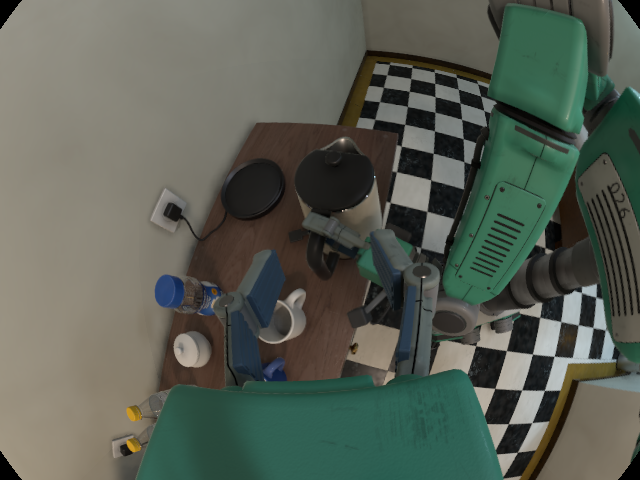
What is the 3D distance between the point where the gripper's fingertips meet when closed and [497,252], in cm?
15.1

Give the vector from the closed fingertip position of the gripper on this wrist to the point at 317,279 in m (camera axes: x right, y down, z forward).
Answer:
(-0.008, 0.069, 0.358)

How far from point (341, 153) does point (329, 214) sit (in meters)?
0.102

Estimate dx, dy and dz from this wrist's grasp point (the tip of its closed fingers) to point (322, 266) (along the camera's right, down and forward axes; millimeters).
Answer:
(1, 24, 209)

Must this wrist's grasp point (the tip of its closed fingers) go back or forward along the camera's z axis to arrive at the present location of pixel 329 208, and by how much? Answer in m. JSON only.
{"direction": "forward", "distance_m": 0.179}

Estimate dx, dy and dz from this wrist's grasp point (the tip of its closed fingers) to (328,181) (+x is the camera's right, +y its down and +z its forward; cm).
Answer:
(0.9, -9.5, 18.6)

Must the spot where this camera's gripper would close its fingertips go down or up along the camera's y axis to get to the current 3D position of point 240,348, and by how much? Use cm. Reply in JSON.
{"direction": "down", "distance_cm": 2.3}

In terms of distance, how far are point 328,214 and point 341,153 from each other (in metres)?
0.102

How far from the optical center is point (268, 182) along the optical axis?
1.866 ft

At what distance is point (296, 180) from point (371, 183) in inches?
4.26

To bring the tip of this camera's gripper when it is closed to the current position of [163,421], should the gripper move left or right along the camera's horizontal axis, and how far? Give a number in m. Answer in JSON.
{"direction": "left", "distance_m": 0.039}

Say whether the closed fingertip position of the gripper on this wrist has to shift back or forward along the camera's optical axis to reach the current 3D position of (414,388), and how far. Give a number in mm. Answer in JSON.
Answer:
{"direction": "back", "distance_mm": 92}

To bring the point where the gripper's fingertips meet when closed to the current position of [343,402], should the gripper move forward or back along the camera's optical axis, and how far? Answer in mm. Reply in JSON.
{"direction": "back", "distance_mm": 91}

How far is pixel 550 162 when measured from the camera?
0.289 feet

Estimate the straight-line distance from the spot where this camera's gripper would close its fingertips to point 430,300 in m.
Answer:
0.062

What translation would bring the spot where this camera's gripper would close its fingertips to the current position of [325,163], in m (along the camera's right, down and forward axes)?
(0.005, -0.126, 0.198)

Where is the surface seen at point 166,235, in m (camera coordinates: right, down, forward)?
(-0.377, -0.011, 0.480)

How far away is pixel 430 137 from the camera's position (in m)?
1.458

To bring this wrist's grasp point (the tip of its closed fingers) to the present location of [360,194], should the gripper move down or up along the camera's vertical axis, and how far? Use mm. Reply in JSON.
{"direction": "up", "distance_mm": 75}

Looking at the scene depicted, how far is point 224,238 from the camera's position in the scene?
0.563 meters
